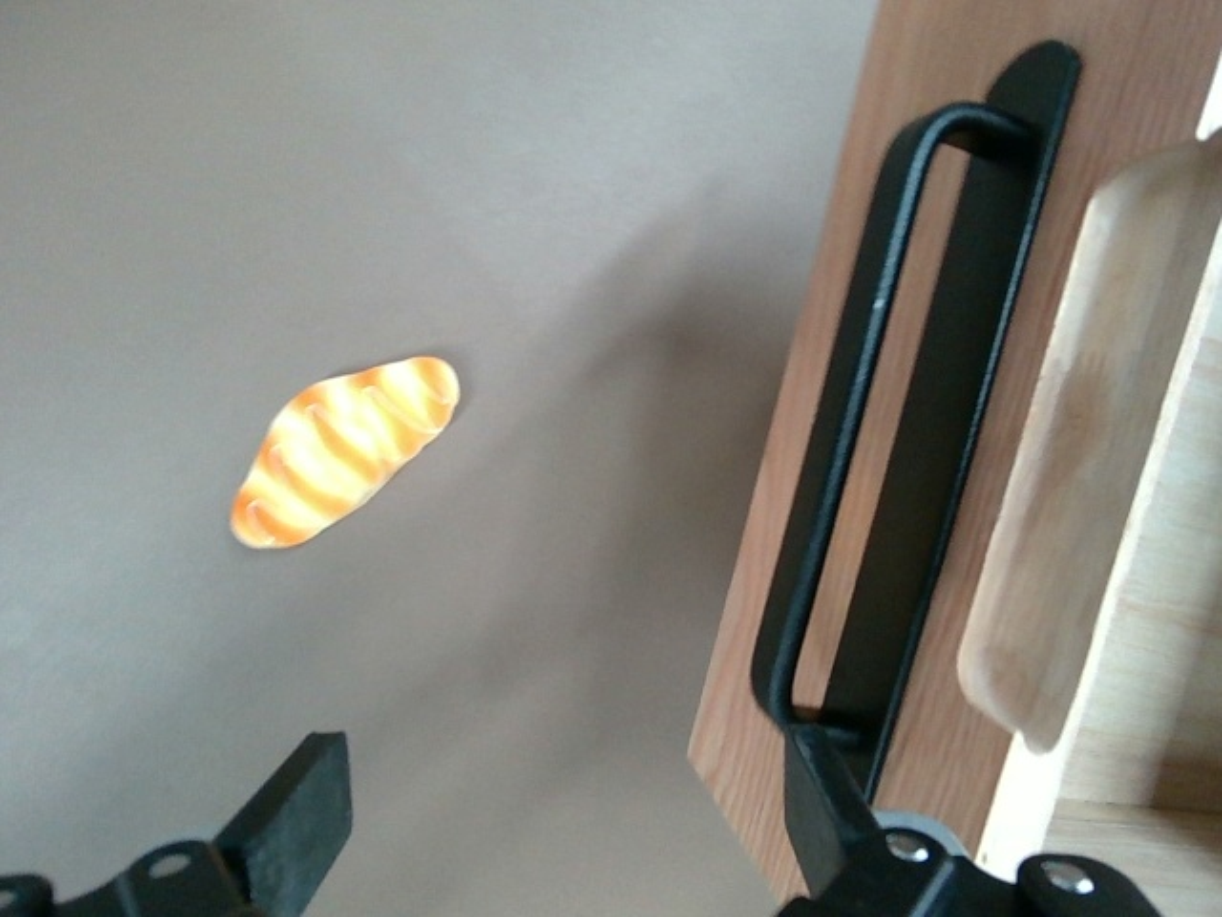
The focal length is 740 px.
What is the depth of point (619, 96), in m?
0.405
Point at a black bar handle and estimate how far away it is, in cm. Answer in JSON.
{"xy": [860, 402], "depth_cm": 17.9}
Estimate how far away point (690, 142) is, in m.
0.419
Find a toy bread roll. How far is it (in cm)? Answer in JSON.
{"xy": [346, 449], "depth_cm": 36.7}
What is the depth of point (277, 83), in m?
0.364
